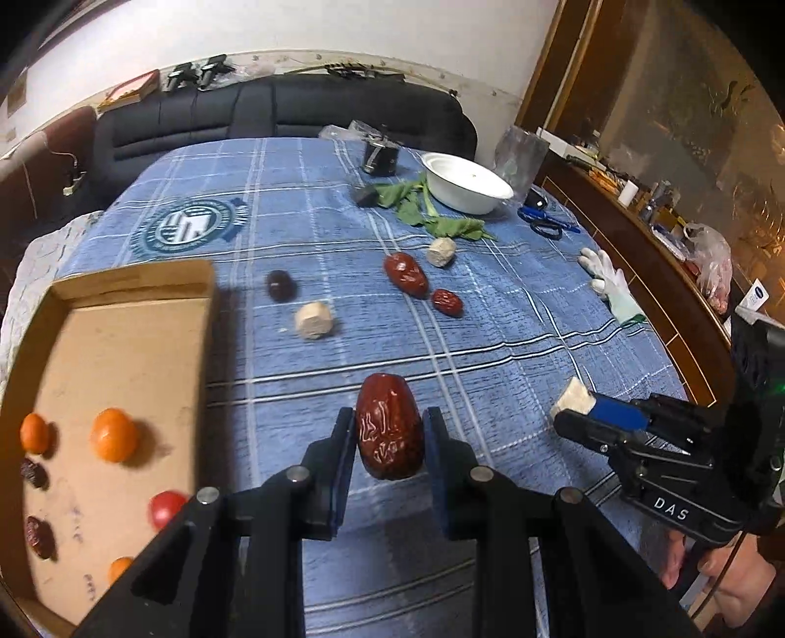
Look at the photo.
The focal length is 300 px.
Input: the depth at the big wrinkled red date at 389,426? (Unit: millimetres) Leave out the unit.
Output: 104
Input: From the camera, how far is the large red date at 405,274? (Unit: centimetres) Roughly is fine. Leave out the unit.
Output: 26
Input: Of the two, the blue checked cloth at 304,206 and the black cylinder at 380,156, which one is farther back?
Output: black cylinder
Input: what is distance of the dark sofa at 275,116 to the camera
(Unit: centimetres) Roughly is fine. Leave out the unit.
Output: 88
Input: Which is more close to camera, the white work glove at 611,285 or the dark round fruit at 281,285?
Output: dark round fruit
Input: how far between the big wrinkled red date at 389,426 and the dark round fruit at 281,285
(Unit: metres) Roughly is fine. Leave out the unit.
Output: 0.17
